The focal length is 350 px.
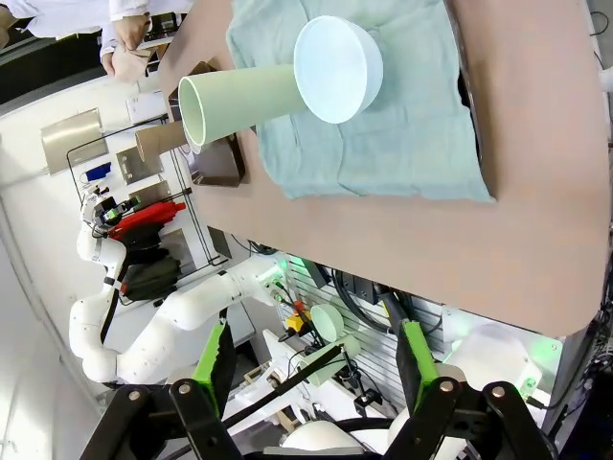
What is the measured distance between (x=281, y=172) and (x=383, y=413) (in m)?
0.747

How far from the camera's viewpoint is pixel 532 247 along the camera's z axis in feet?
0.917

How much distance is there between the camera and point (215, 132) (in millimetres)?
377

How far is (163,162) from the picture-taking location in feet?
13.332

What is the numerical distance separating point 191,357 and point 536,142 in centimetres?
510.2

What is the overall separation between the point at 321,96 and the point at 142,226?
412.4cm

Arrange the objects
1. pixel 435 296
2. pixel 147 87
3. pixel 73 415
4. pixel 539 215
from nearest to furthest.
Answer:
pixel 539 215, pixel 435 296, pixel 73 415, pixel 147 87

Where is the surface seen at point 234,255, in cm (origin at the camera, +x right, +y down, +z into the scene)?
(-94.4, 22.2, 440.7)

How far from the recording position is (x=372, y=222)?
0.461 meters

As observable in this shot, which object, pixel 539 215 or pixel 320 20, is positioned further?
pixel 320 20

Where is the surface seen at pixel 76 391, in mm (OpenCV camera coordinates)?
(-2907, 1925, 3382)

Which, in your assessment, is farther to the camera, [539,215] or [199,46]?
[199,46]

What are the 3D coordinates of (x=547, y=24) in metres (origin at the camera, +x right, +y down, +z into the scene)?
(0.184, -0.164, 0.183)

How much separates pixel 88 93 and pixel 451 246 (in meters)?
4.359

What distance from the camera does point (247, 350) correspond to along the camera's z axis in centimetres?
535.3

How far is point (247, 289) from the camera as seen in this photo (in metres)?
1.103

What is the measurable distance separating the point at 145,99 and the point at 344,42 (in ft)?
13.639

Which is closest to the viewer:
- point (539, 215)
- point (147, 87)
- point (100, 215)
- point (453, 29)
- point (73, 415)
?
point (453, 29)

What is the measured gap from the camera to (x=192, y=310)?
97.3cm

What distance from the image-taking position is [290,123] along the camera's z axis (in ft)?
1.652

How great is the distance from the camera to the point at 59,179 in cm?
332.0

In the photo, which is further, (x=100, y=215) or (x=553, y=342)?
(x=100, y=215)

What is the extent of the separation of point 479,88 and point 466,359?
0.407m
